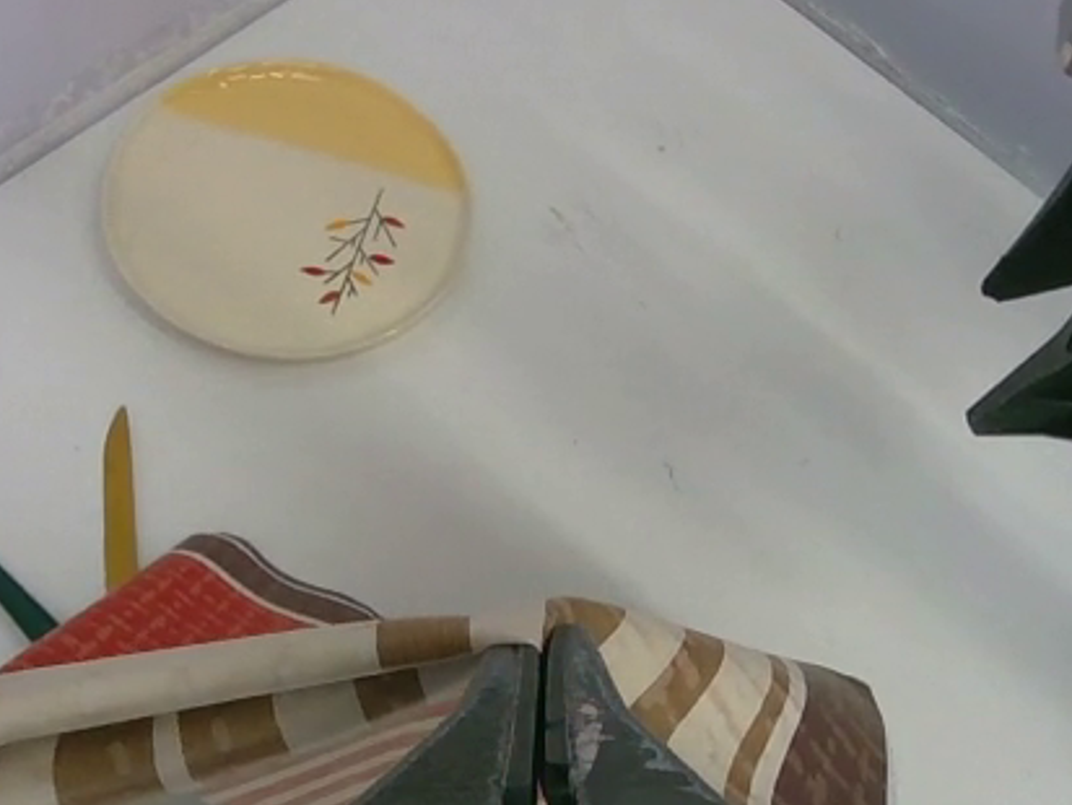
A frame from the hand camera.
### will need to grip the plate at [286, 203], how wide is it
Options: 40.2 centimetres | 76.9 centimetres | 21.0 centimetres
21.0 centimetres

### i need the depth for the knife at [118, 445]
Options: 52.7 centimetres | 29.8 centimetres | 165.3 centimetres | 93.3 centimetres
52.7 centimetres

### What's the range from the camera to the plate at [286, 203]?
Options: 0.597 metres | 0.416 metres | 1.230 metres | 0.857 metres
0.597 metres

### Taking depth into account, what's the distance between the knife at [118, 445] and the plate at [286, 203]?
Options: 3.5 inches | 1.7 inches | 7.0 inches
7.0 inches

